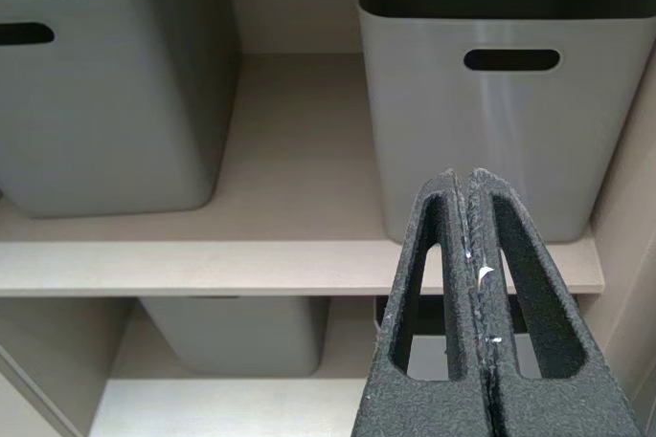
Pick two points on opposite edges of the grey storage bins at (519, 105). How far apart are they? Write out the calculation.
True size ≈ 23.3 cm
Edges: (371, 105), (631, 105)
Apparent size = 631 − 371 = 260 px
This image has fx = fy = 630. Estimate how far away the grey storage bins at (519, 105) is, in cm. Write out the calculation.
Distance from the camera = focal length × true size ÷ apparent size = 630 × 23.3 ÷ 260 = 56.5 cm
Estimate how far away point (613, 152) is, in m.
0.620
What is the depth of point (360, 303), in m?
1.141
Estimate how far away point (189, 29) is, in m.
0.677
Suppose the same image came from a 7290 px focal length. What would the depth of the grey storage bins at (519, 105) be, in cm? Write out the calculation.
Distance from the camera = focal length × true size ÷ apparent size = 7290 × 23.3 ÷ 260 = 653.3 cm
